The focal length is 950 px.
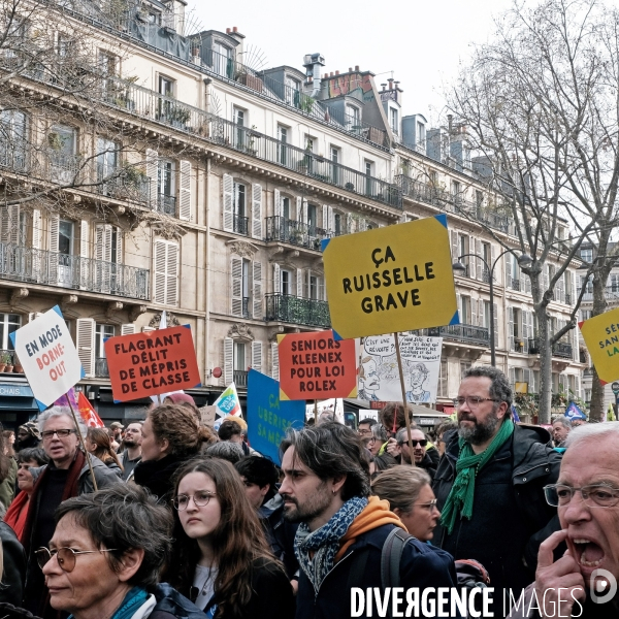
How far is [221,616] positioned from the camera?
12.0ft

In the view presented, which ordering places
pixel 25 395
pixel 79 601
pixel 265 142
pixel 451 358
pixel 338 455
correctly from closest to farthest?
pixel 79 601
pixel 338 455
pixel 25 395
pixel 265 142
pixel 451 358

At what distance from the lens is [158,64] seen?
97.3ft

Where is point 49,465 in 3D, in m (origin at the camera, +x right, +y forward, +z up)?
(-1.55, 5.66, -0.93)

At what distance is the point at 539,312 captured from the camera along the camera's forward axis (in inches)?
947

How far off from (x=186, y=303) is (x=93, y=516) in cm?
2711

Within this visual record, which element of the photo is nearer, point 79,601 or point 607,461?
point 607,461

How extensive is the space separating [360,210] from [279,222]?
5.45 meters

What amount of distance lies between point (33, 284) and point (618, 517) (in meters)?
23.8

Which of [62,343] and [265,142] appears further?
[265,142]

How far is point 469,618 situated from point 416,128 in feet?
144

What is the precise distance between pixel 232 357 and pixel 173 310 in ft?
9.61

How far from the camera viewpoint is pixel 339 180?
3741 cm

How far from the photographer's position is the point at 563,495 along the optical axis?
7.73 feet

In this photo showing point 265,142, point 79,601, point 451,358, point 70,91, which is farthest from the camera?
point 451,358

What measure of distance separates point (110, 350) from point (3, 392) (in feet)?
50.5

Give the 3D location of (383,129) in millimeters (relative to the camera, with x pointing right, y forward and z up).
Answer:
(3238, 41656, 7903)

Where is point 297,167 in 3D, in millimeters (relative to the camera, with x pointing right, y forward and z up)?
(-437, 34969, 5227)

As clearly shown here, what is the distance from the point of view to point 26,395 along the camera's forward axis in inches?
923

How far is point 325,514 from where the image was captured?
352 cm

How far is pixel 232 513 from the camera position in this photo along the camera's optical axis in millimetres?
3939

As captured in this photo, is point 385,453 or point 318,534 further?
point 385,453

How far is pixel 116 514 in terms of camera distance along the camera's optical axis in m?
3.16
